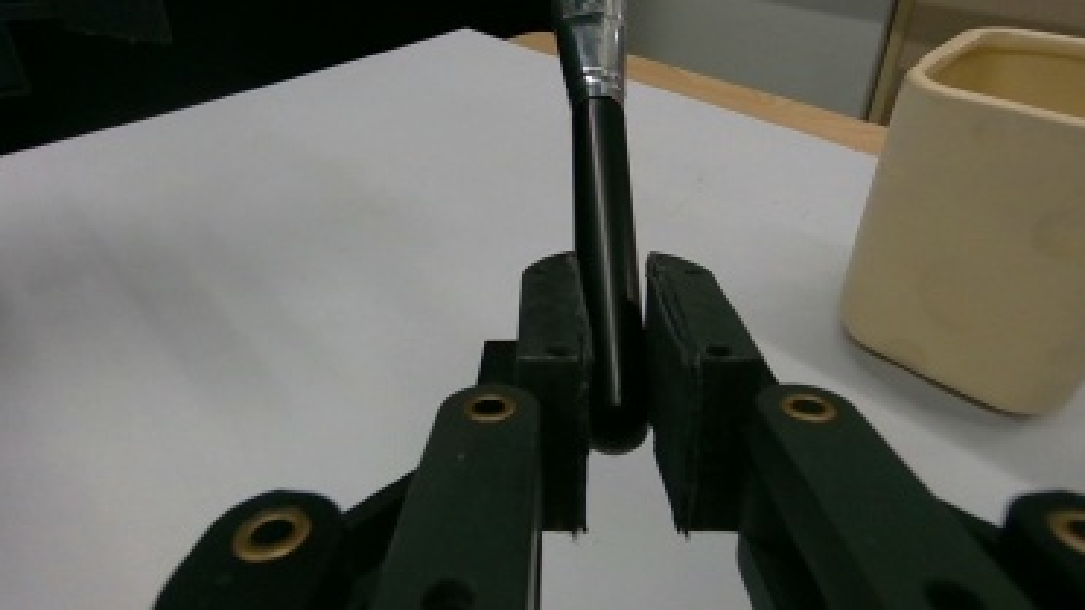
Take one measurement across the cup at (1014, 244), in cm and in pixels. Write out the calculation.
Actual span: about 12.9 cm
Endpoints: (971, 395), (1074, 39)
Span in the image = sqrt((1074 - 971)^2 + (395 - 39)^2) = 371 px
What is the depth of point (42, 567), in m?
0.19
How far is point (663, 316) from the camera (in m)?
0.08
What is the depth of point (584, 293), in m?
0.09
